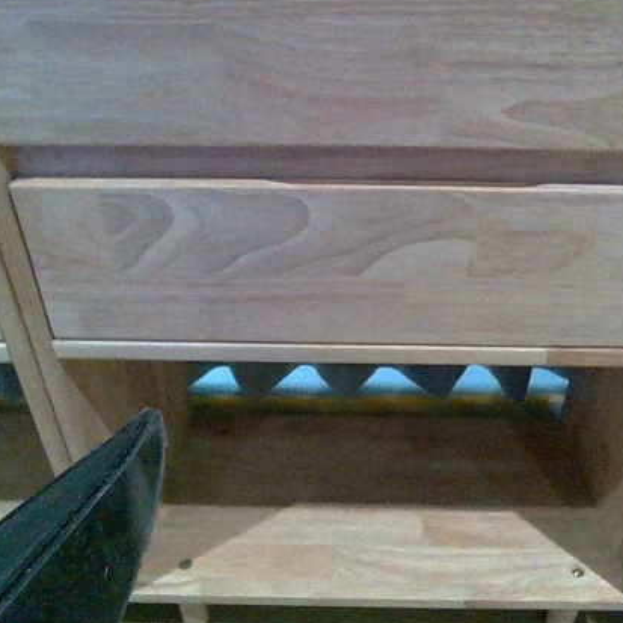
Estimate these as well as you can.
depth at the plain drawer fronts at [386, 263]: 44.3 cm
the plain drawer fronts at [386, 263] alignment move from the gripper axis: right 1.3 cm, down 13.0 cm
